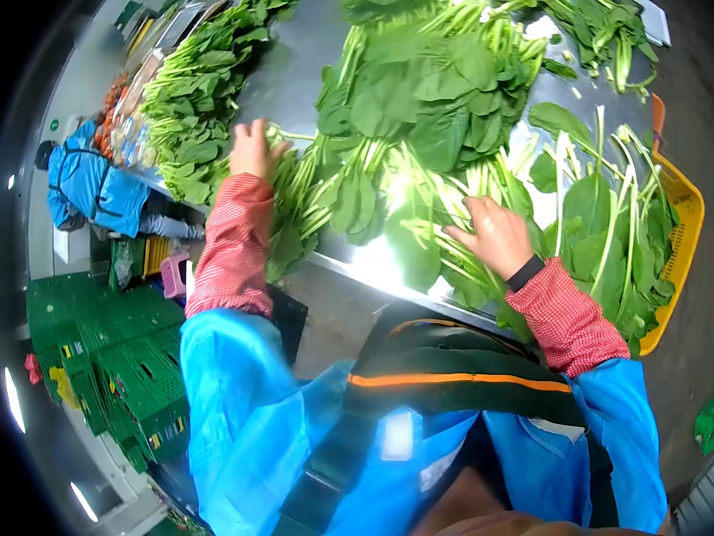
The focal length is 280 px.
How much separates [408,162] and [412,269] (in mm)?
198

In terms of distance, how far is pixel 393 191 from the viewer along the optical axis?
1.669 ft

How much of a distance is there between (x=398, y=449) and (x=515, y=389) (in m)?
0.129

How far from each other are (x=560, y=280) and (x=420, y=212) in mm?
278

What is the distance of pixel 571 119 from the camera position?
35.7cm

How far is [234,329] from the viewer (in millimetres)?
274

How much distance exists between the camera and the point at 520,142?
1.496 feet

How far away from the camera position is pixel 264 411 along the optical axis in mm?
190

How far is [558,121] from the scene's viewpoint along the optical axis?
365 mm

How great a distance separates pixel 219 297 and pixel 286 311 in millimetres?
1280

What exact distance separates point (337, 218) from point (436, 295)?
237mm

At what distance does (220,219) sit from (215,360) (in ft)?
0.712

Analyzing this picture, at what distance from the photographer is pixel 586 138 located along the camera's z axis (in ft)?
1.153

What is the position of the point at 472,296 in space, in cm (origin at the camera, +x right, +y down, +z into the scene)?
(20.9, 5.3, 46.8)

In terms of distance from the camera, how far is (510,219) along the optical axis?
0.314 m

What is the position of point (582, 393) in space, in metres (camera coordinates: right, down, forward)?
(0.243, 0.144, 0.203)

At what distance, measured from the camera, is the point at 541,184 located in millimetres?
401

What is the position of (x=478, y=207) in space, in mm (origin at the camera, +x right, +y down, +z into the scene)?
(159, -81, 333)
